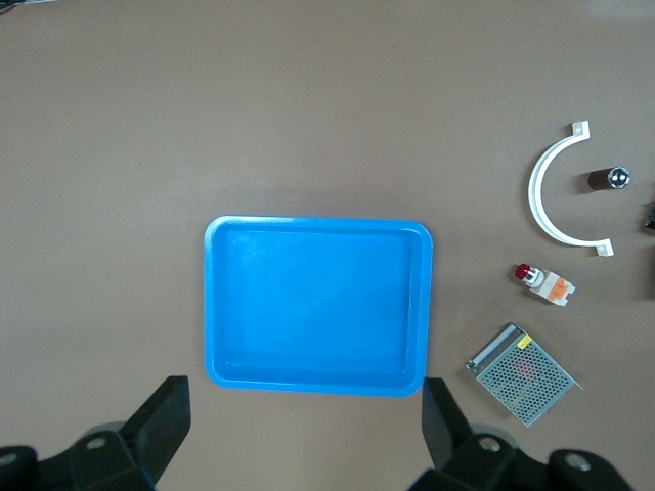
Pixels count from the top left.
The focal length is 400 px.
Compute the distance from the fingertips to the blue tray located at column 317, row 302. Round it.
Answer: 0.45 metres away.
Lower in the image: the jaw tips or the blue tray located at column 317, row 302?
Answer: In the image, the jaw tips appear lower than the blue tray located at column 317, row 302.
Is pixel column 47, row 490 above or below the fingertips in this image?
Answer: In the image, pixel column 47, row 490 is below the fingertips.
